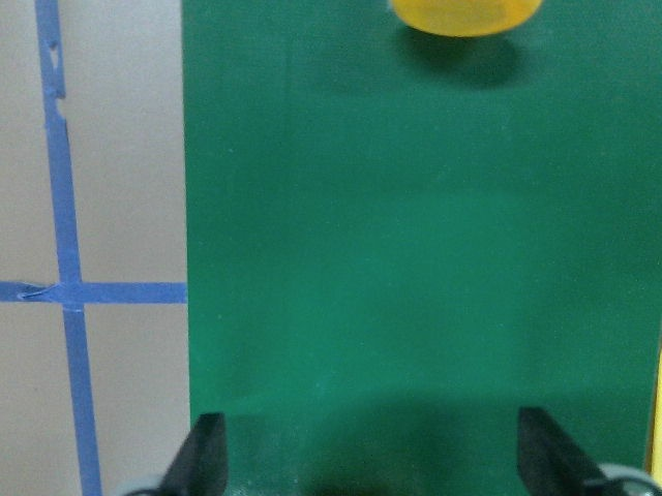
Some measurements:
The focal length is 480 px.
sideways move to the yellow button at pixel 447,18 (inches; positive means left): -0.8
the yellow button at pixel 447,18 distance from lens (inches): 5.2
